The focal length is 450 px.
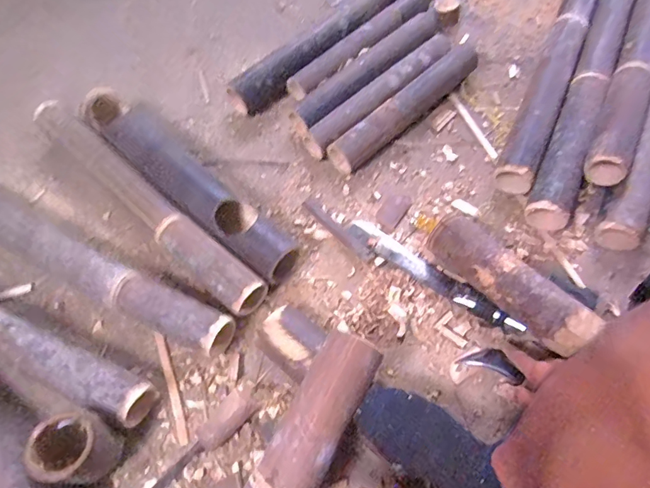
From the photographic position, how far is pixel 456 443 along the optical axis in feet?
1.771

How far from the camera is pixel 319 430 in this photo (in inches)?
20.85

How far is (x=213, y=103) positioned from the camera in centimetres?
92.5

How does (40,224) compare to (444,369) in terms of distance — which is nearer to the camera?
(444,369)

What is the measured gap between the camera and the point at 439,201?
79.6 centimetres

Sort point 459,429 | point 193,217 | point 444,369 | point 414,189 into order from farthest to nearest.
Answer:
1. point 414,189
2. point 193,217
3. point 444,369
4. point 459,429

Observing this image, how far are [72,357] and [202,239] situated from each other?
23.8 centimetres

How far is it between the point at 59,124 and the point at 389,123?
58.8 cm

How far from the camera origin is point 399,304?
70.3cm

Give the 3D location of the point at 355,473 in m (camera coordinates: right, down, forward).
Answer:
(0.042, 0.313, 0.600)

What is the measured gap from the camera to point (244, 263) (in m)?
0.699

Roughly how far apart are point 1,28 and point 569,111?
1223 mm

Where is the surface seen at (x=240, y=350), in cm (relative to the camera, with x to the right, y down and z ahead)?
(-12.9, 16.5, 70.2)

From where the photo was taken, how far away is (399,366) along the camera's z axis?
66.1 cm

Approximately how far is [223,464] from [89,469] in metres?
0.167

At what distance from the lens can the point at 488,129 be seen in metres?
0.870

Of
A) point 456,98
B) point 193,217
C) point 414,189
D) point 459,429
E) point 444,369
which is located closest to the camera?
point 459,429

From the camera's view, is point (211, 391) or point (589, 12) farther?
point (589, 12)

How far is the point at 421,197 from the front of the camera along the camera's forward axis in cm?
80.1

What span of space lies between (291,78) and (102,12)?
0.633 m

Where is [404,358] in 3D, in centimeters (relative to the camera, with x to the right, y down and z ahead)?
(12.0, 17.3, 66.5)

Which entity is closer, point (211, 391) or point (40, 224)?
point (211, 391)

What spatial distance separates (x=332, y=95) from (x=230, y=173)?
9.30 inches
